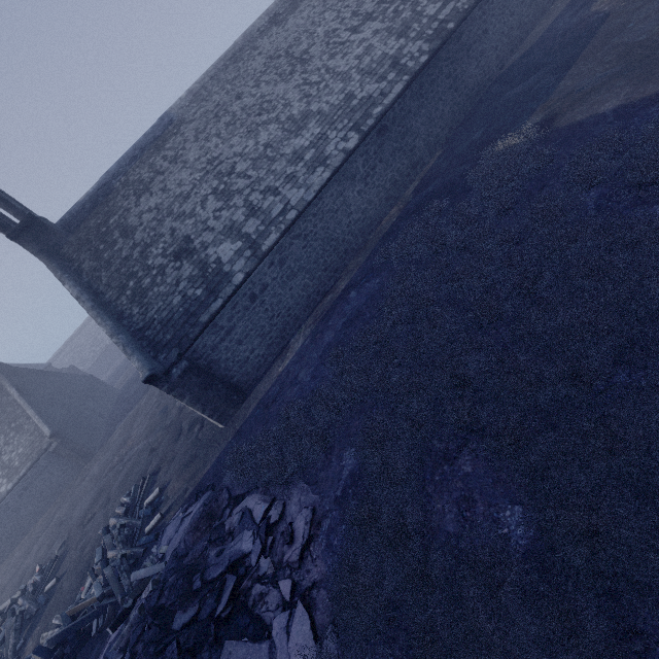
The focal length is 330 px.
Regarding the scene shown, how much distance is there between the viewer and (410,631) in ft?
14.0

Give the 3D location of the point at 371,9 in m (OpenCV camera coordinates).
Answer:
(1.88, -14.43, 14.88)

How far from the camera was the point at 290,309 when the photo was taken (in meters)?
12.7

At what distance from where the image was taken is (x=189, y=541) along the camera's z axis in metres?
8.27

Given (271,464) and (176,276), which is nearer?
(271,464)

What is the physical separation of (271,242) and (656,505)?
11.2 meters

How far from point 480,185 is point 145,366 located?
1174 cm

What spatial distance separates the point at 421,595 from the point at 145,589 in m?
7.58

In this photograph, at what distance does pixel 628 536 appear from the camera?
3.22 m

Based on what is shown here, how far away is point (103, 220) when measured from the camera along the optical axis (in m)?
13.7

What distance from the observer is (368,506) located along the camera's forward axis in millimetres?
5543

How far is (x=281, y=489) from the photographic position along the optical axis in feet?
25.4

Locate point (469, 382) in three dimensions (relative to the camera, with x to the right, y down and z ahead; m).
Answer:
(2.49, 0.94, 5.87)

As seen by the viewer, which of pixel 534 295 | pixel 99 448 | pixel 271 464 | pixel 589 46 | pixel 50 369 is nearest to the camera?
pixel 534 295

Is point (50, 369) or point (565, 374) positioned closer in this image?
point (565, 374)

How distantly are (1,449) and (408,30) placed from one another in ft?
118

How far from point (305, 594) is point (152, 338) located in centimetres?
924

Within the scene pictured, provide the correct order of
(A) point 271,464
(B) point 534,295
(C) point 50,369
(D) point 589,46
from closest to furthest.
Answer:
(B) point 534,295
(A) point 271,464
(D) point 589,46
(C) point 50,369

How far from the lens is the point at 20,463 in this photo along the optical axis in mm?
23391

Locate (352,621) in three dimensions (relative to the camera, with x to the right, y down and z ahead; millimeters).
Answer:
(324, 4080, 4605)

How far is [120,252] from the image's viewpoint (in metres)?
13.0

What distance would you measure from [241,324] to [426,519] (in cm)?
904

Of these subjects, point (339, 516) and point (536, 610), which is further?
point (339, 516)
